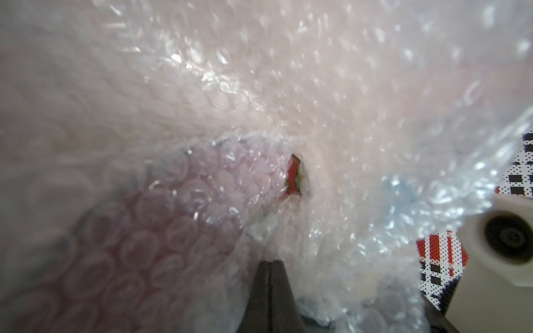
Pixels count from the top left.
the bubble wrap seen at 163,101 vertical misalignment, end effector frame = Up 0.08 meters.
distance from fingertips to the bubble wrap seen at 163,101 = 0.09 meters.
